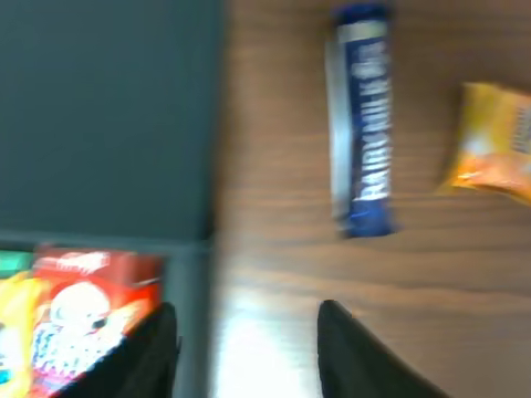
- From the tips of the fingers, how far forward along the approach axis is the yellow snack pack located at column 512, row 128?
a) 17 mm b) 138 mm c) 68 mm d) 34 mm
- b)
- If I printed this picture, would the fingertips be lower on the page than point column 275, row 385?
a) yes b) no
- b)
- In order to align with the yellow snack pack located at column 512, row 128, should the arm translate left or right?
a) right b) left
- a)
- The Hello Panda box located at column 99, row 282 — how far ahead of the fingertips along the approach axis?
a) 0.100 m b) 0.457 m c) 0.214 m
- a)
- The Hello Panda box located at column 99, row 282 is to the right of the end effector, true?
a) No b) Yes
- a)
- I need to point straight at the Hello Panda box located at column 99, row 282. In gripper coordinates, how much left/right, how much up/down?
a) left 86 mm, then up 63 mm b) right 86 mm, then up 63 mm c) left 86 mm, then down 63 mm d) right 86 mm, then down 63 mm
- c)
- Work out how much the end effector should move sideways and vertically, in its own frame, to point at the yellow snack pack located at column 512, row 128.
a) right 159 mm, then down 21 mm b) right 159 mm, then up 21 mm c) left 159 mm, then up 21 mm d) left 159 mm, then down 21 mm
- b)
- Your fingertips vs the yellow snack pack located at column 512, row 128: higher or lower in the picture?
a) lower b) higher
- a)
